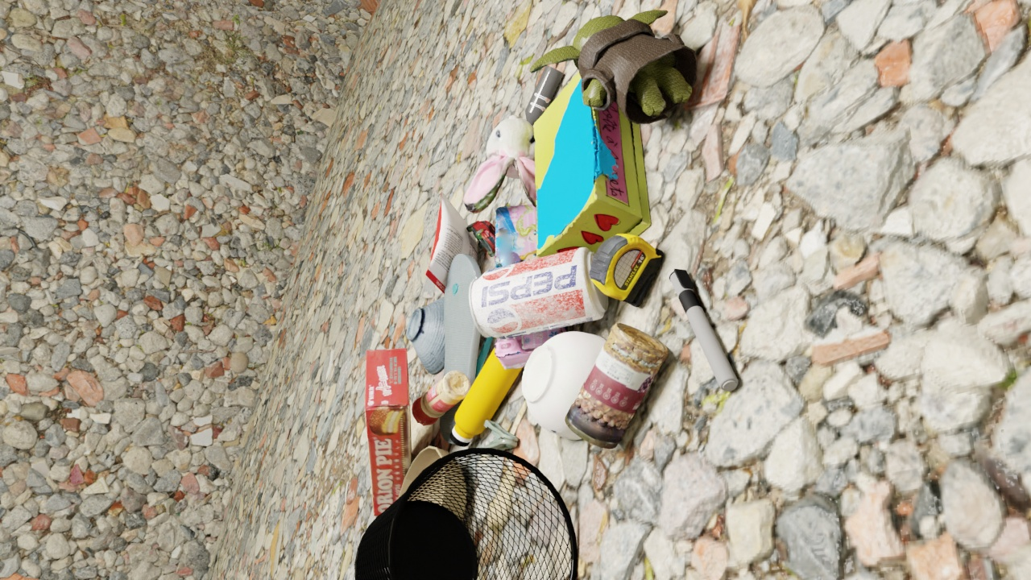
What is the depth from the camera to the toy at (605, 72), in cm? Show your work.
Edges: (531, 66), (696, 65)
Physical span parallel to the image plane ~ 17.7 cm
Span in pixels = sqrt((696 - 531)**2 + (66 - 65)**2) = 165 px
Focal length ~ 740 px
Depth = focal length * physical span / span in pixels = 740 * 17.7 / 165 = 79.4 cm
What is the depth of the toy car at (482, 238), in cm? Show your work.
Edges: (469, 224), (493, 256)
Physical span parallel to the image plane ~ 6.0 cm
Span in pixels = sqrt((493 - 469)**2 + (256 - 224)**2) = 40 px
Depth = focal length * physical span / span in pixels = 740 * 6.0 / 40 = 111.0 cm
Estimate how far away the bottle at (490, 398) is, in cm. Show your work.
Edges: (503, 366), (456, 445)
Physical span parallel to the image plane ~ 11.7 cm
Span in pixels = sqrt((503 - 456)**2 + (445 - 366)**2) = 92 px
Depth = focal length * physical span / span in pixels = 740 * 11.7 / 92 = 94.1 cm
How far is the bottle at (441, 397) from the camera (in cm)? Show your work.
Edges: (415, 419), (466, 375)
Physical span parallel to the image plane ~ 9.0 cm
Span in pixels = sqrt((466 - 415)**2 + (419 - 375)**2) = 67 px
Depth = focal length * physical span / span in pixels = 740 * 9.0 / 67 = 99.4 cm
